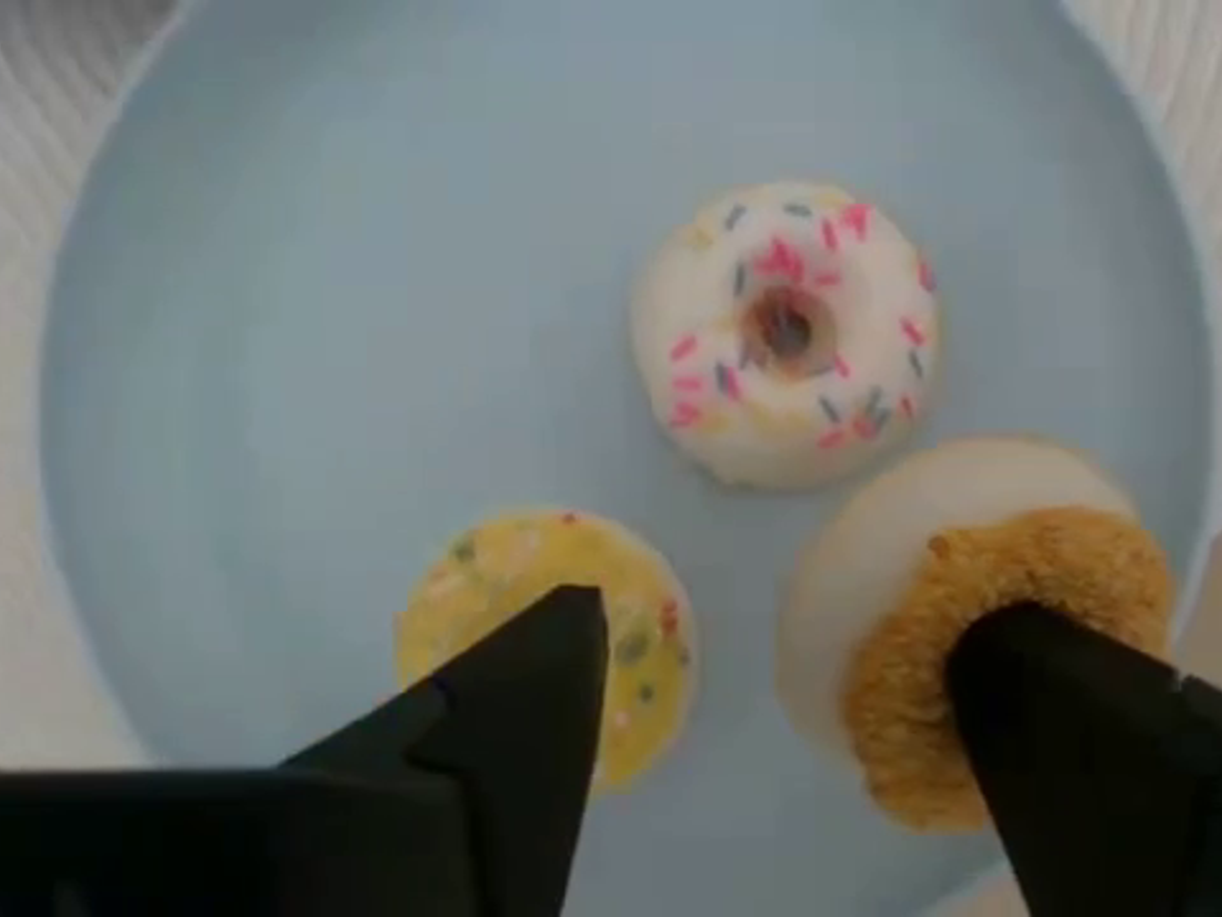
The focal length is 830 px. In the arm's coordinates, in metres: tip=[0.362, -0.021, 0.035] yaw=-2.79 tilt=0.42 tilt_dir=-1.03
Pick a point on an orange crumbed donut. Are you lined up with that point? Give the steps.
Orange crumbed donut: pixel (899, 727)
Spot straight below the gripper: (773, 604)
Error right in the image ~ 0.014 m
Error up in the image ~ -0.013 m
Image right, in the arm's axes = (cos(yaw), sin(yaw)) = (cos(-2.79), sin(-2.79)) = (-0.939, -0.344)
Image up, in the arm's axes = (-sin(yaw), cos(yaw)) = (0.344, -0.939)
Move = error right * image right + error up * image up = 0.014 * (-0.939, -0.344) + (-0.013) * (0.344, -0.939) = (-0.018, 0.007) m
Goal = tip + move = (0.362, -0.021) + (-0.018, 0.007) = (0.344, -0.014) m
Distance to move = sqrt((-0.018)**2 + 0.007**2) = 0.019 m
Lined up (within 0.02 m)? 0.019 < 0.02, so yes
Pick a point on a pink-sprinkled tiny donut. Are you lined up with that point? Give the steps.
Pink-sprinkled tiny donut: pixel (785, 332)
Spot straight below the gripper: (773, 604)
Error right in the image ~ 0.003 m
Error up in the image ~ 0.039 m
Image right, in the arm's axes = (cos(yaw), sin(yaw)) = (cos(-2.79), sin(-2.79)) = (-0.939, -0.344)
Image up, in the arm's axes = (-sin(yaw), cos(yaw)) = (0.344, -0.939)
Move = error right * image right + error up * image up = 0.003 * (-0.939, -0.344) + 0.039 * (0.344, -0.939) = (0.011, -0.038) m
Goal = tip + move = (0.362, -0.021) + (0.011, -0.038) = (0.373, -0.059) m
Distance to move = sqrt(0.011**2 + (-0.038)**2) = 0.040 m
Lined up (within 0.02 m)? 0.040 >= 0.02, so no
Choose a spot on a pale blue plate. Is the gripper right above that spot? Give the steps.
Pale blue plate: pixel (314, 332)
Spot straight below the gripper: (773, 604)
Error right in the image ~ -0.080 m
Error up in the image ~ 0.043 m
Image right, in the arm's axes = (cos(yaw), sin(yaw)) = (cos(-2.79), sin(-2.79)) = (-0.939, -0.344)
Image up, in the arm's axes = (-sin(yaw), cos(yaw)) = (0.344, -0.939)
Move = error right * image right + error up * image up = -0.080 * (-0.939, -0.344) + 0.043 * (0.344, -0.939) = (0.090, -0.013) m
Goal = tip + move = (0.362, -0.021) + (0.090, -0.013) = (0.452, -0.034) m
Distance to move = sqrt(0.090**2 + (-0.013)**2) = 0.091 m
Lined up (within 0.02 m)? 0.091 >= 0.02, so no
